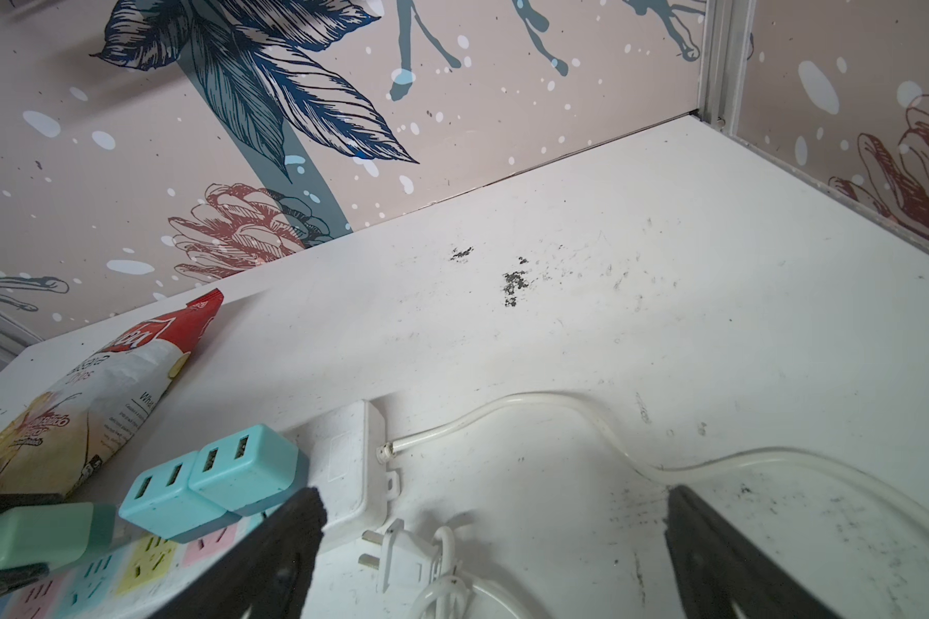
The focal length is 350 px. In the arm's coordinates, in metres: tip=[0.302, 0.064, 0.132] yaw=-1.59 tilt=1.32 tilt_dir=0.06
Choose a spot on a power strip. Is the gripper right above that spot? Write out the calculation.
Power strip: pixel (129, 581)
Spot straight below the gripper: (562, 600)
Gap right in the picture ~ -0.256 m
Gap up in the picture ~ 0.018 m
Picture right, in the arm's axes = (cos(yaw), sin(yaw)) = (cos(-1.59), sin(-1.59)) = (-0.019, -1.000)
Picture up, in the arm's axes = (-sin(yaw), cos(yaw)) = (1.000, -0.019)
Move = gap right * picture right + gap up * picture up = -0.256 * (-0.019, -1.000) + 0.018 * (1.000, -0.019) = (0.023, 0.256) m
Goal = tip + move = (0.302, 0.064) + (0.023, 0.256) = (0.325, 0.320) m
Length of the move = sqrt(0.023**2 + 0.256**2) = 0.257 m
Lined up (within 0.02 m)? 0.257 >= 0.02, so no
